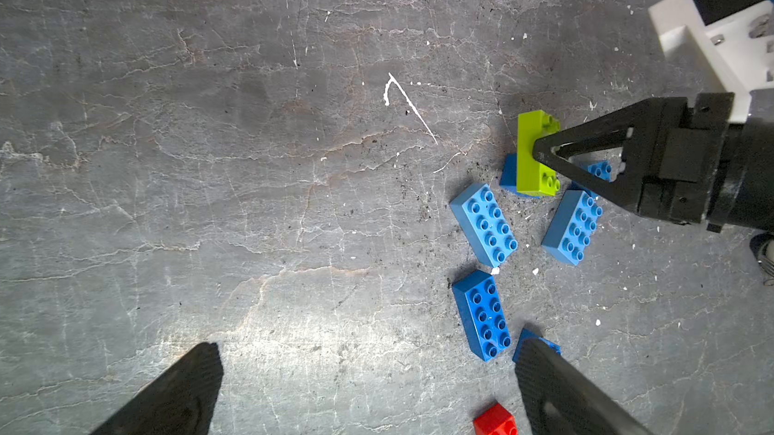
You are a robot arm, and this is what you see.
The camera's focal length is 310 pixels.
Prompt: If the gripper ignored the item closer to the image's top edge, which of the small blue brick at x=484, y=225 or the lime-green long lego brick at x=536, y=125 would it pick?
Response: the small blue brick

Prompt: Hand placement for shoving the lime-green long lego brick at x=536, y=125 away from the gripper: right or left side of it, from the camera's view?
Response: left

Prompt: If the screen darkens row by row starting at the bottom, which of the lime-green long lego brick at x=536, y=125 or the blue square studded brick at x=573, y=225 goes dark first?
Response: the blue square studded brick

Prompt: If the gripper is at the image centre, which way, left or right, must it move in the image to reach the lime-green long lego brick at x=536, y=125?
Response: right

